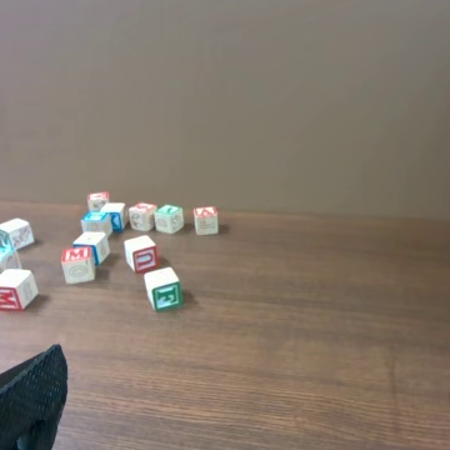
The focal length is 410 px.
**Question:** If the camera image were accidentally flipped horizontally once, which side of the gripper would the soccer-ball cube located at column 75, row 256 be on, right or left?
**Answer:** right

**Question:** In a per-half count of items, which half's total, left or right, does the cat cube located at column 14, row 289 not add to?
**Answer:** right

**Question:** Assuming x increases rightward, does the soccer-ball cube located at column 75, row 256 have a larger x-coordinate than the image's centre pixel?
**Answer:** no

